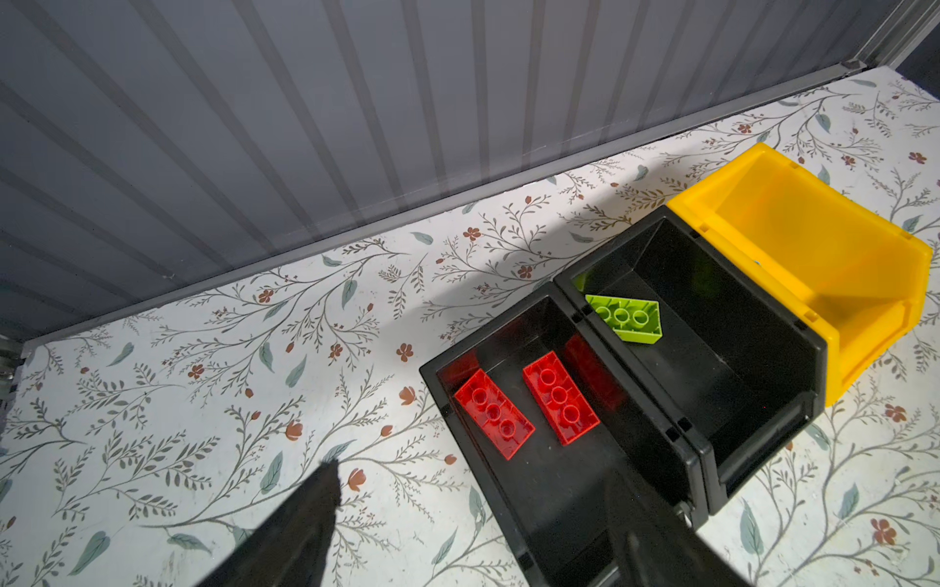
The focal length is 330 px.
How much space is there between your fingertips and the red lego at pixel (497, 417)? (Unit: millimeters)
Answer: About 175 millimeters
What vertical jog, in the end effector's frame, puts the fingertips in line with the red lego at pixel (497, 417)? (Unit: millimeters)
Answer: Down 114 millimeters
